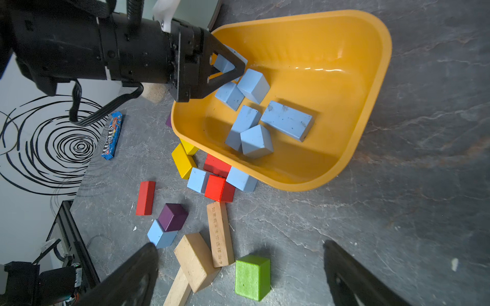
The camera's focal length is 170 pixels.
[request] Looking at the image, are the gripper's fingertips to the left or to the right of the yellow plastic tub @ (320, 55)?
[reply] Left.
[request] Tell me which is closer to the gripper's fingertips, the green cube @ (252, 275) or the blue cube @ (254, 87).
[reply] The green cube.
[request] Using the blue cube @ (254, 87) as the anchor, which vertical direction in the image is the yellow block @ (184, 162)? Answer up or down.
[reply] Down.
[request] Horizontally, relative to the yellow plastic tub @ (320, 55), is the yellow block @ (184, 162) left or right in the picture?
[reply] Left.
